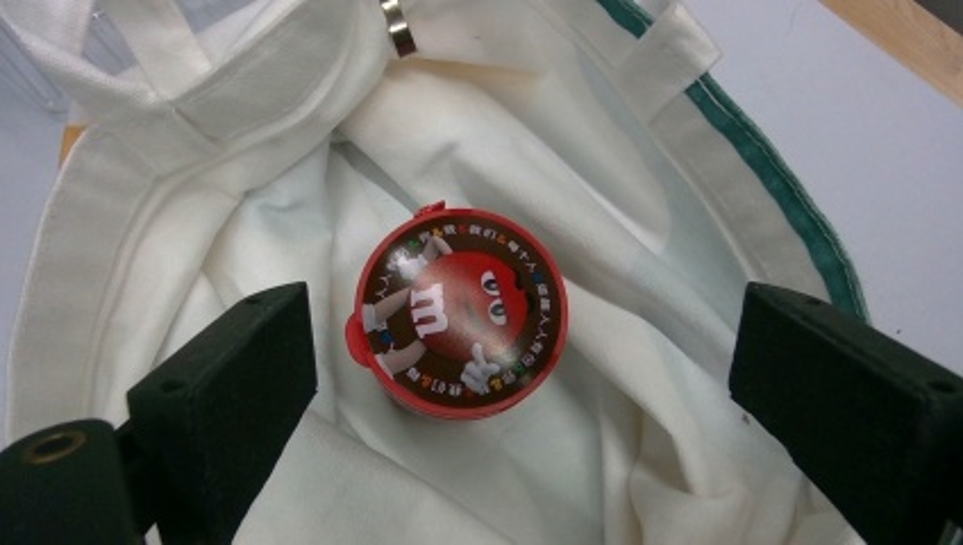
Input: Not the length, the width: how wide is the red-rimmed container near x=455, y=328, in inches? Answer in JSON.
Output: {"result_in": 2.5}
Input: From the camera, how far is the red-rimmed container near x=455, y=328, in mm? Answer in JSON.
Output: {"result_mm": 142}
